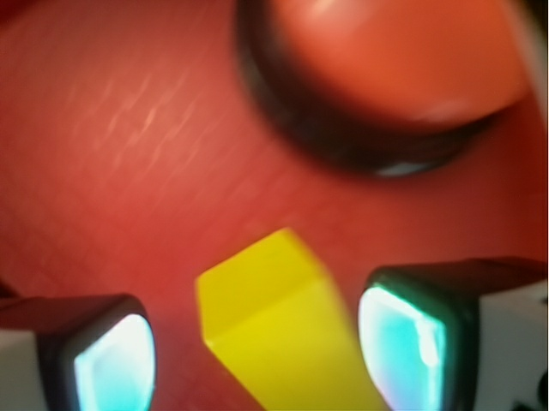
Estimate the true distance between the spot at x=169, y=115 and the spot at x=129, y=265.
2 inches.
What's the range from the camera to the spot at x=169, y=115?
3 inches.
how far away is the spot at x=189, y=127 from the camera in this shot
3 inches.
How far away does the spot at x=129, y=265 sit from the point where this was shot?
A: 15 inches B: 7 inches C: 3 inches
C
